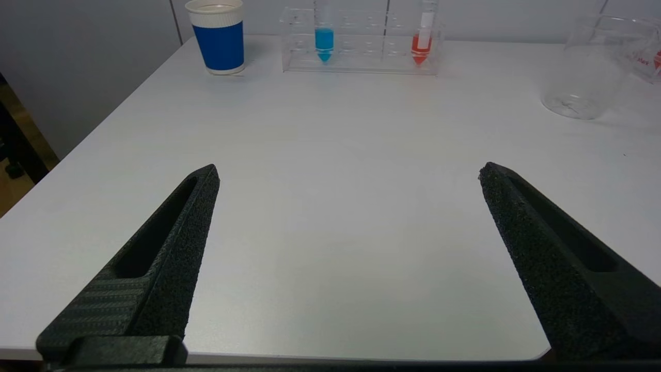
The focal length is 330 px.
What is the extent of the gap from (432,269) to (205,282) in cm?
16.8

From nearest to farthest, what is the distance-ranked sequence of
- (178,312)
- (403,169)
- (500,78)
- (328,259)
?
(178,312), (328,259), (403,169), (500,78)

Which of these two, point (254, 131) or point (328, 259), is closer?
point (328, 259)

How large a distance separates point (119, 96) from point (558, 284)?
0.94 metres

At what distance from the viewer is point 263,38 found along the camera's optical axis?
64.2 centimetres

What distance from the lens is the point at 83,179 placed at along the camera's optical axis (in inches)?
12.79

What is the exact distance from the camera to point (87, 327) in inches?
2.45

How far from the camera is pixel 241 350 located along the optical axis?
0.21 meters

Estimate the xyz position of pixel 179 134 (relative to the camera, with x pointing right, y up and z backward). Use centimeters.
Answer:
(-17.1, 5.8, -38.6)

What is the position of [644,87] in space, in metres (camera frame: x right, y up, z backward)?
(0.471, 0.143, -0.490)

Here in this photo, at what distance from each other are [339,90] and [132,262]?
1.399 ft

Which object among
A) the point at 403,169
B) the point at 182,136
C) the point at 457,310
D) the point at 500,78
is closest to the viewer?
the point at 457,310

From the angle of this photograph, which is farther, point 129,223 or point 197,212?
point 129,223

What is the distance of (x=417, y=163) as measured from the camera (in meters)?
0.35

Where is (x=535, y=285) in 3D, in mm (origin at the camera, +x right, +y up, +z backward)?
(56, -27, -88)

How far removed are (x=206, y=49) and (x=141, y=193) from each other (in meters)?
0.27

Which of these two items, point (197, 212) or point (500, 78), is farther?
point (500, 78)

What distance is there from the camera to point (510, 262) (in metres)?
0.26

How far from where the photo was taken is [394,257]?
0.850ft

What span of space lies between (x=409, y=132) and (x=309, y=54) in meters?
0.23

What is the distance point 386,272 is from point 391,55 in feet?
1.26

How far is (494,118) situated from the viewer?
0.42 m

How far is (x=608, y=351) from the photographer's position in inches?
2.55
